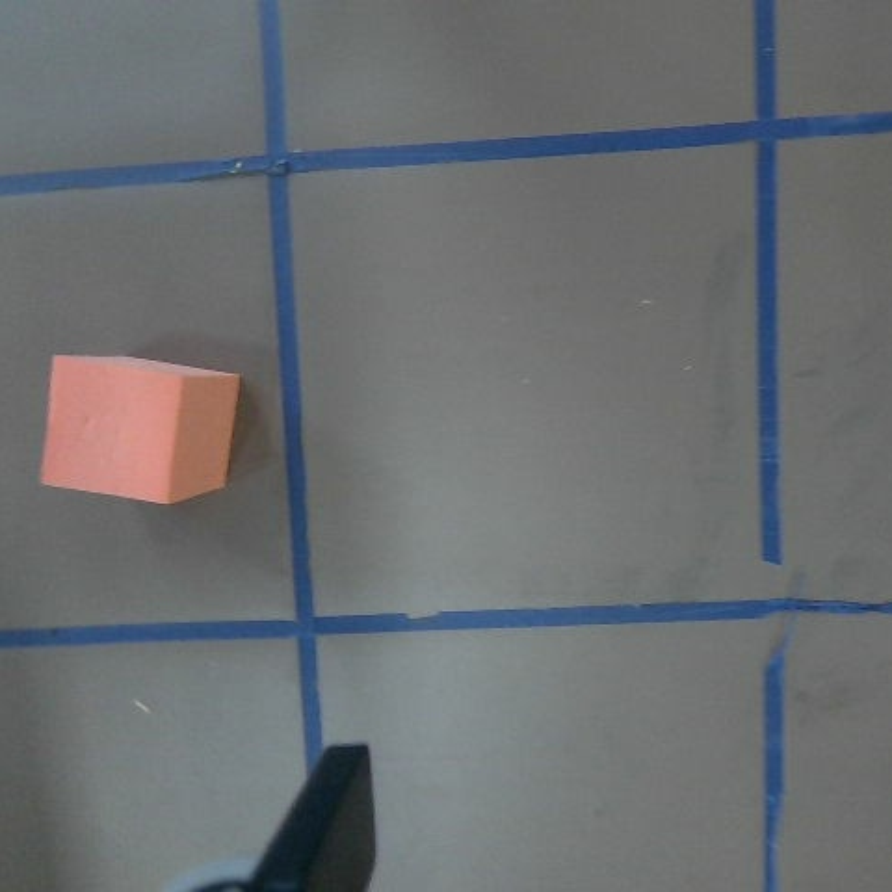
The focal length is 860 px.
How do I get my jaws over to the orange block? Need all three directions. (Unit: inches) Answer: The hand-frame displacement from the fingertips to the orange block is 8.1 inches left, 1.7 inches up and 9.0 inches forward.
